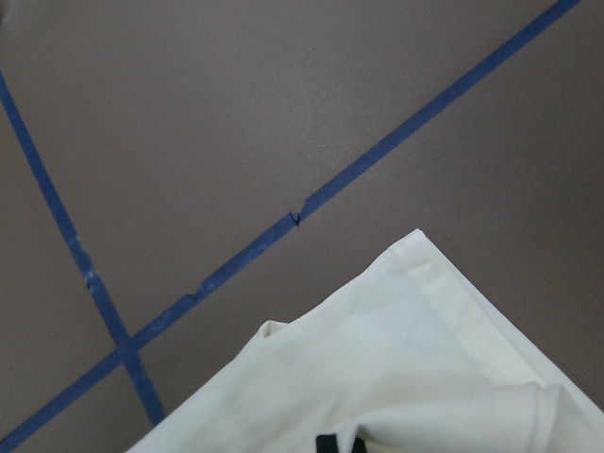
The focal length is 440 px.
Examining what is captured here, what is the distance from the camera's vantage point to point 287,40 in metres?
0.327

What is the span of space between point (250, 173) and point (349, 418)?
15.9cm

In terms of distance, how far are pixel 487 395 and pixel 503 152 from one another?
134 mm

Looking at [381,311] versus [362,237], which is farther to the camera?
[362,237]

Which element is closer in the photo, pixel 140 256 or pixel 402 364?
pixel 402 364

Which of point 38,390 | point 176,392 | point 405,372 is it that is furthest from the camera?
point 38,390

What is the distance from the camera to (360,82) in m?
0.293

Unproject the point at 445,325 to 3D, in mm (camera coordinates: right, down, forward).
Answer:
(70, 49, 215)

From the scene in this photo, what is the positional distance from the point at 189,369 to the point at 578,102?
0.871 feet

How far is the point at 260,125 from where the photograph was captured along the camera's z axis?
0.985 feet

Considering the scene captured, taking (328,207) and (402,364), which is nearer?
(402,364)

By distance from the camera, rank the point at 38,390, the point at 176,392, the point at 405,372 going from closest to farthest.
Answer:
the point at 405,372 < the point at 176,392 < the point at 38,390

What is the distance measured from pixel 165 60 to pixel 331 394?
0.935ft

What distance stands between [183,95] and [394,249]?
0.665 ft

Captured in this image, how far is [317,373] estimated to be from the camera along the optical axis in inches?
8.66

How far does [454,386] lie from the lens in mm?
203

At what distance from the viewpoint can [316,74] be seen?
1.005ft

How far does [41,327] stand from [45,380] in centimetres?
3.5

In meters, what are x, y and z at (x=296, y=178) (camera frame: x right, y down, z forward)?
(-0.004, -0.029, 0.274)

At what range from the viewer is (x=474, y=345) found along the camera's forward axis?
208mm

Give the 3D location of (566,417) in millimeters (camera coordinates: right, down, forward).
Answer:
(111, 81, 184)

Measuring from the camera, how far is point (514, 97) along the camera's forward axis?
259 mm

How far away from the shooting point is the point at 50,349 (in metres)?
0.269
